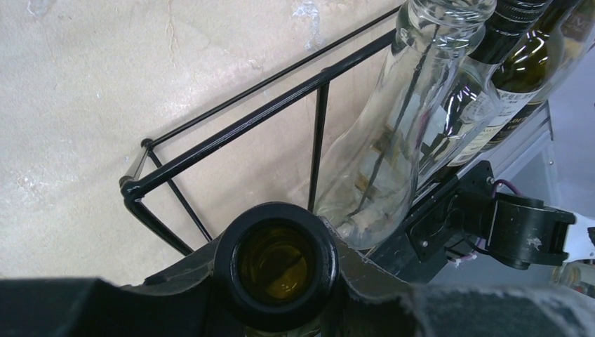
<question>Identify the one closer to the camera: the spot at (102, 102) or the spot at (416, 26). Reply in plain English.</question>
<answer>The spot at (416, 26) is the nearer one.</answer>
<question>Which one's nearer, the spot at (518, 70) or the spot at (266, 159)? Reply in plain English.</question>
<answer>The spot at (518, 70) is closest.</answer>
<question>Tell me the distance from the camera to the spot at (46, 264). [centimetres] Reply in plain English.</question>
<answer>Maybe 26.0 centimeters.</answer>
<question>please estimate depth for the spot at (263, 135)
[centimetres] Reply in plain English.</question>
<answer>Roughly 33.3 centimeters.</answer>
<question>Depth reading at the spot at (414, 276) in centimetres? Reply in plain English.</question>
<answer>The depth is 46.7 centimeters.</answer>
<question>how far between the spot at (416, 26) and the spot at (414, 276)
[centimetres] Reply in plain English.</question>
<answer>Somewhere around 43.7 centimeters.</answer>
